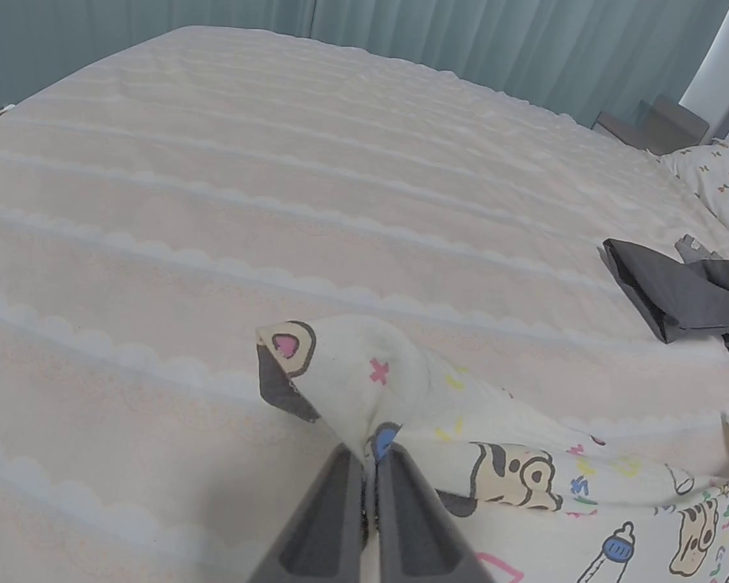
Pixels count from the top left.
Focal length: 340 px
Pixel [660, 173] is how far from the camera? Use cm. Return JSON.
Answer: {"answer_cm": 79.3}
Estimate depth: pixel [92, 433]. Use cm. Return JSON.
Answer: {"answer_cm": 12.6}
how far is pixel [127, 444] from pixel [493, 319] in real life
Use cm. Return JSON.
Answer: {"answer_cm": 23.2}
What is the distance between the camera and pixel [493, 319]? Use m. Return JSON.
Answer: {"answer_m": 0.233}
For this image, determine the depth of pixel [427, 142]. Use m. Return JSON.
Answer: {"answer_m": 0.423}
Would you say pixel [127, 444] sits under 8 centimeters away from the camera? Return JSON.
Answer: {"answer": false}
